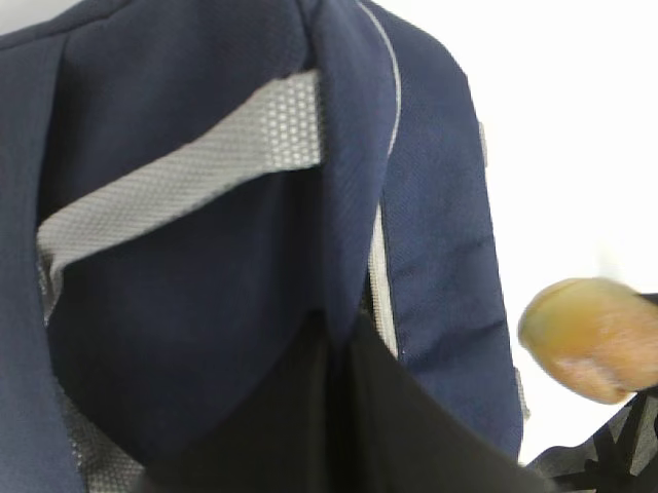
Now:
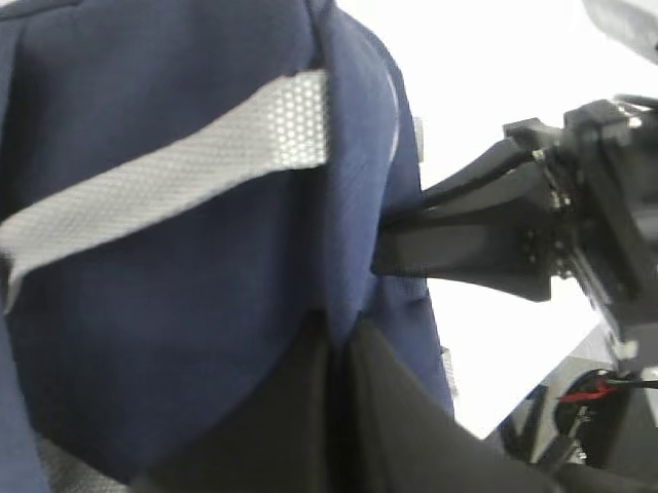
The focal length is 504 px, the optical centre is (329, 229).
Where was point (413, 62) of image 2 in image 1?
[510, 45]
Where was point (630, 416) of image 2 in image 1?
out of view
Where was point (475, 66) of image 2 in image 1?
[577, 47]
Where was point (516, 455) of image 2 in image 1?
[609, 464]
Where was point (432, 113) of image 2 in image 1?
[529, 99]
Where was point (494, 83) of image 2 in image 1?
[598, 66]
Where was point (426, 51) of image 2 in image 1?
[524, 34]
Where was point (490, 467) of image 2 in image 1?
on the gripper
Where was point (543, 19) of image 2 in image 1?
out of view
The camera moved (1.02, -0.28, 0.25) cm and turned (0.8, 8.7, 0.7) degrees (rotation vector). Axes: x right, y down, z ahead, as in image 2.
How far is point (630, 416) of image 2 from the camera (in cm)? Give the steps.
In image 1: out of view, so can't triangulate
Depth ≈ 135.3 cm
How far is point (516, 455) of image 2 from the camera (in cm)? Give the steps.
In image 1: (609, 464)
Lens distortion: small
Corrected for the turn = (609, 464) rotated by (-0.8, -8.7, -0.7) degrees = (520, 453)
Shift in x = 520 - 516 = 4 px, too small to triangulate
Depth ≈ 168.1 cm
